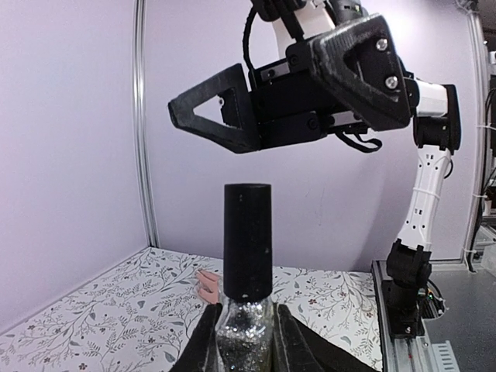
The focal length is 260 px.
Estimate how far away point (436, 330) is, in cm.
35.3
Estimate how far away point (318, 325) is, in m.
0.444
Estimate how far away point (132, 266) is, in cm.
69.8
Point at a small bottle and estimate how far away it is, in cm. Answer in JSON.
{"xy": [245, 325], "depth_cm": 7.1}
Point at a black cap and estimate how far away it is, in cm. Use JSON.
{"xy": [246, 201], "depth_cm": 7.4}
